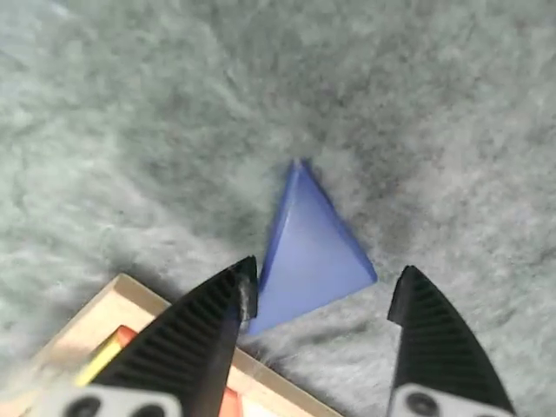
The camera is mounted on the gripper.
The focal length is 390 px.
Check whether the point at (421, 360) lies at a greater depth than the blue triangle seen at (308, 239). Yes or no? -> No.
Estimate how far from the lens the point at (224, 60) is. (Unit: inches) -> About 3.7 inches.
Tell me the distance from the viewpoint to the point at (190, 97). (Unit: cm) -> About 9.9 centimetres.
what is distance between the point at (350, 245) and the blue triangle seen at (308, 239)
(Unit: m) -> About 0.013 metres.
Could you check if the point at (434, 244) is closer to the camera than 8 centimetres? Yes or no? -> No.
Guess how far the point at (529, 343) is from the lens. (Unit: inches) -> About 5.6 inches.
